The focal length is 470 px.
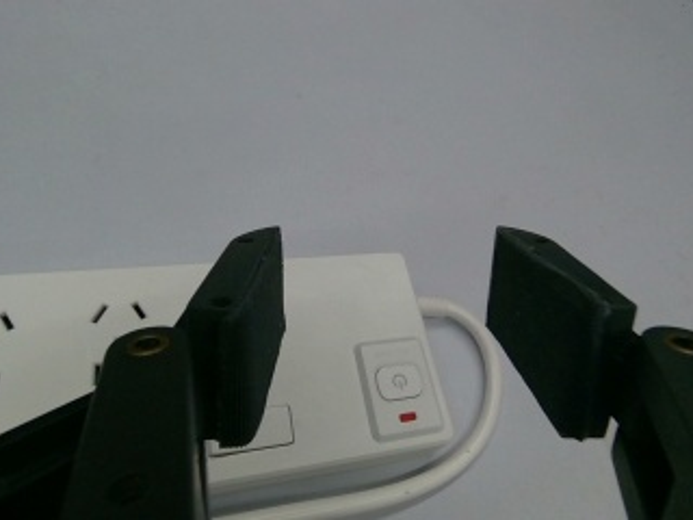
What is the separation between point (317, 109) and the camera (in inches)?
11.69

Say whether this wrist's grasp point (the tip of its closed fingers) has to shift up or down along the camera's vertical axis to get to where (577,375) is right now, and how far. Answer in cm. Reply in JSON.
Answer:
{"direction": "down", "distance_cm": 1.8}

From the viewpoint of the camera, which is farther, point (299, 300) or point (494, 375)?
point (494, 375)

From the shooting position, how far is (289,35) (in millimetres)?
331

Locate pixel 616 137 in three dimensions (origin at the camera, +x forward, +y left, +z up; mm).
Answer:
(347, -203, 92)

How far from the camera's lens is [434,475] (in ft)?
0.615

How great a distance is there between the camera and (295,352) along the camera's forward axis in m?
0.185

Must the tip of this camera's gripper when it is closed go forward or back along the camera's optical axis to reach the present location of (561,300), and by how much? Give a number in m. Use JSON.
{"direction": "back", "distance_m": 0.027}

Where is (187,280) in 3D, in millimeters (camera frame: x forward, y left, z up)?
(192, 64, -8)

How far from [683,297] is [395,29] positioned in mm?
273

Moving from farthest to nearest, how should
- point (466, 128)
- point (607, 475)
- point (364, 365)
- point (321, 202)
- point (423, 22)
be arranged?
1. point (423, 22)
2. point (466, 128)
3. point (321, 202)
4. point (607, 475)
5. point (364, 365)

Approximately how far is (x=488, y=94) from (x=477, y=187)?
0.095 m

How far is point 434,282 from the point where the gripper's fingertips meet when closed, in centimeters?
14.0

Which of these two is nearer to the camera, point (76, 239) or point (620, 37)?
point (76, 239)

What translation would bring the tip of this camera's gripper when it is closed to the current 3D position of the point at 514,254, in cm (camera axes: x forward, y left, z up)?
(-1.3, -2.3, 0.3)

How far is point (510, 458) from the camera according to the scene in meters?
0.206

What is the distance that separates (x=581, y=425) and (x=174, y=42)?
31.9 centimetres

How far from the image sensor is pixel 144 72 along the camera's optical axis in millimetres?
284

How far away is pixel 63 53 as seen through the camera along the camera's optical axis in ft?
0.915

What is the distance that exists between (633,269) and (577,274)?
237 mm

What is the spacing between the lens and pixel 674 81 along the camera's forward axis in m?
0.408

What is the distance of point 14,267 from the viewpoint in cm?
20.7

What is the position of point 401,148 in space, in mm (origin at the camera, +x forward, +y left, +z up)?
(294, -35, 70)

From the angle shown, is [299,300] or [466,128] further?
[466,128]

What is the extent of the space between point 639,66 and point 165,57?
15.47 inches

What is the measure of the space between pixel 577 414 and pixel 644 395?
13 millimetres

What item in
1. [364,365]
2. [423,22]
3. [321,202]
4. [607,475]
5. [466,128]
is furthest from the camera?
[423,22]
